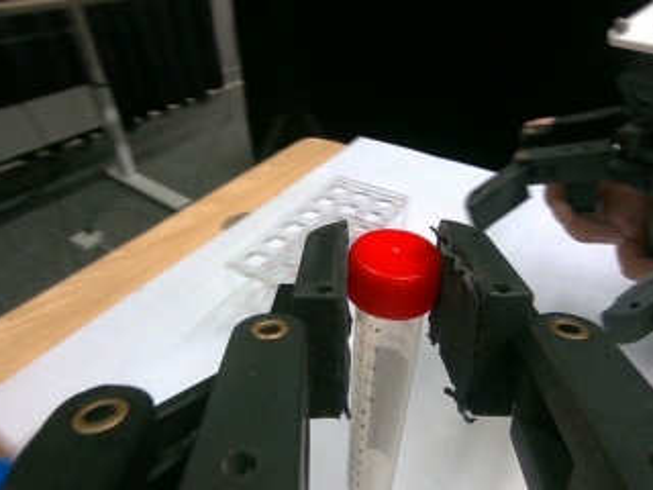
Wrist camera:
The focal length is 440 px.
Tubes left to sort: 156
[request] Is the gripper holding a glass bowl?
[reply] No, it's a capped tube.
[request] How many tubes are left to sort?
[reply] There are 156 tubes left to sort.
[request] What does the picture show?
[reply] A black gripper holds a clear capped tube above a white-covered table, with a clear rack behind it and another gripper to the right.
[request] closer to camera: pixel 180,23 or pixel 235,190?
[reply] Pixel 235,190
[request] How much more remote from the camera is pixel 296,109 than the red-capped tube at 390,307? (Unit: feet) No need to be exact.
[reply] About 5 ft
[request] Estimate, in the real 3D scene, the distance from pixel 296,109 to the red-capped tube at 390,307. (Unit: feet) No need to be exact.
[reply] About 5 ft
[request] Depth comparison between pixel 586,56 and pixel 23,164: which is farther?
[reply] Pixel 23,164
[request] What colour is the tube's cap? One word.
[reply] Red
